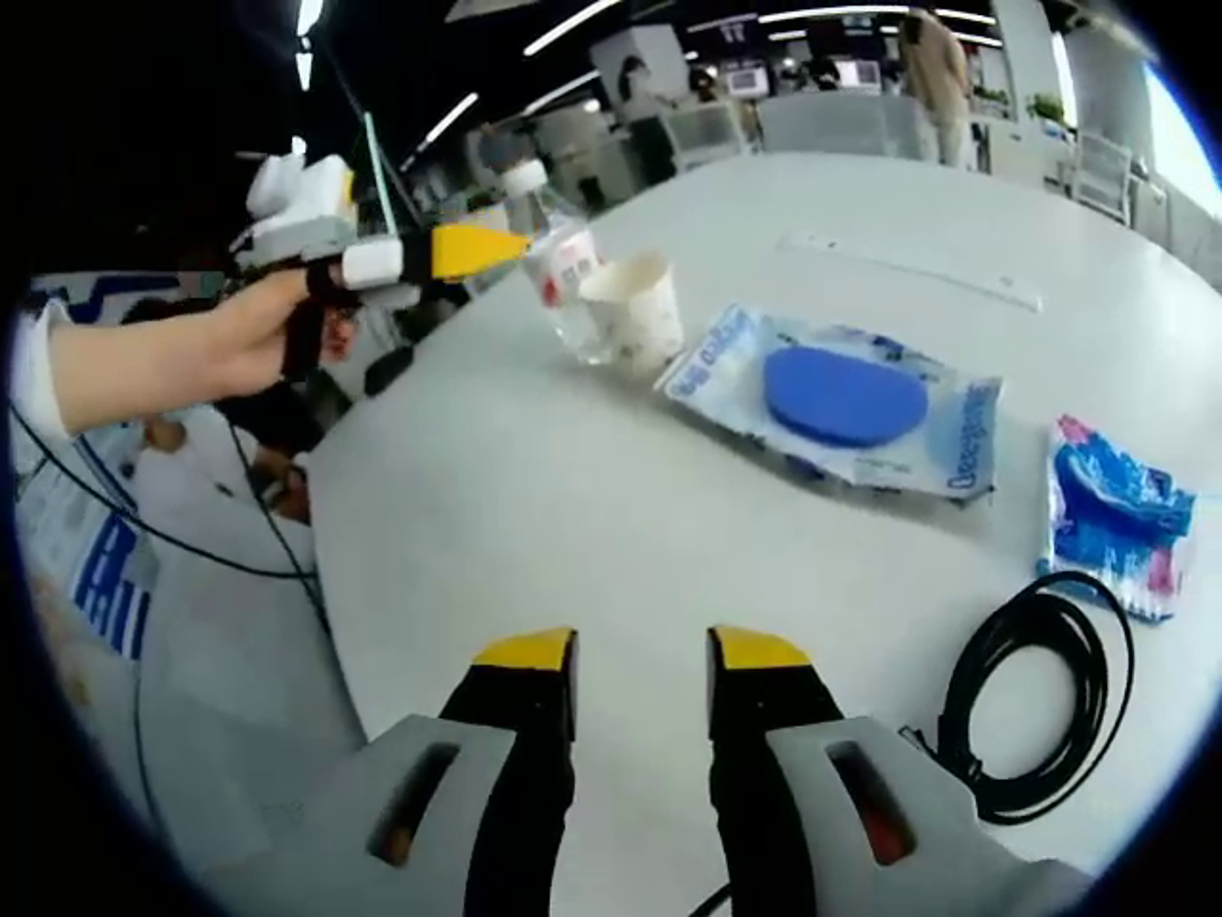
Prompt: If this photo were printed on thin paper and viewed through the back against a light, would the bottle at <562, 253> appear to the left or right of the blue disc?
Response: Right.

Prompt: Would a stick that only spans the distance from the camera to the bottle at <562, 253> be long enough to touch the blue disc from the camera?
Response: Yes.

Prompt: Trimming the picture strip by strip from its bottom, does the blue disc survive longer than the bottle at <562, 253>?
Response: No.

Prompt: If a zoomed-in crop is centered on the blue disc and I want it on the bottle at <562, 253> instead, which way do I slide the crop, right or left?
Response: Left.

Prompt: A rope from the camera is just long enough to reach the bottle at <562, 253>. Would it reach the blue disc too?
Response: Yes.

